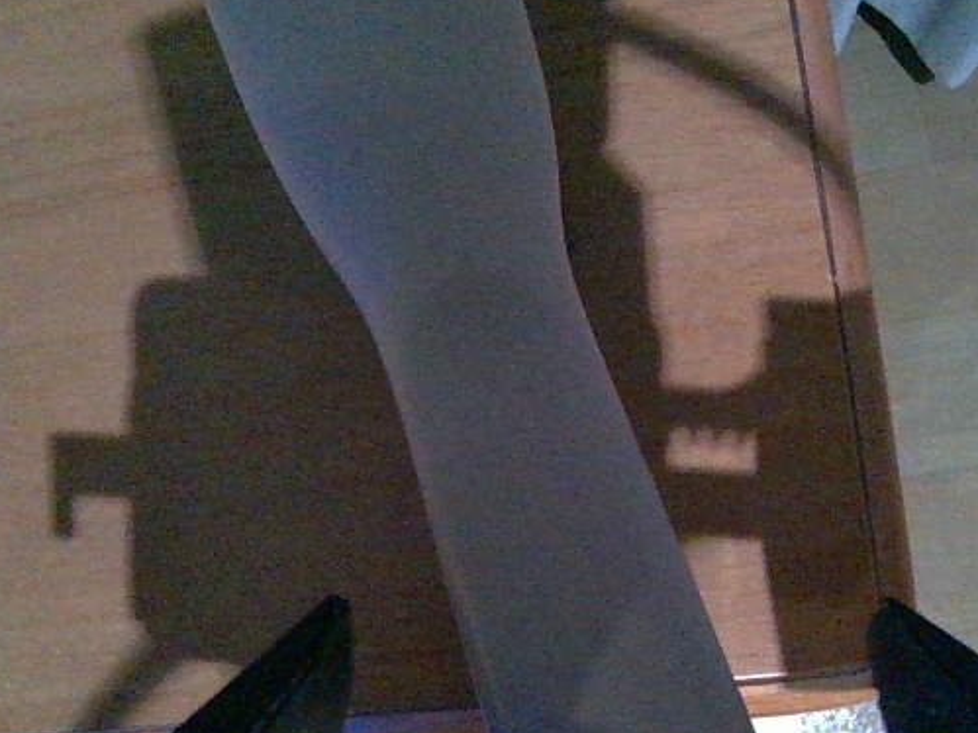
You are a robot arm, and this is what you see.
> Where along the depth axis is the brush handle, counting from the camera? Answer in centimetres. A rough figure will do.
9 centimetres
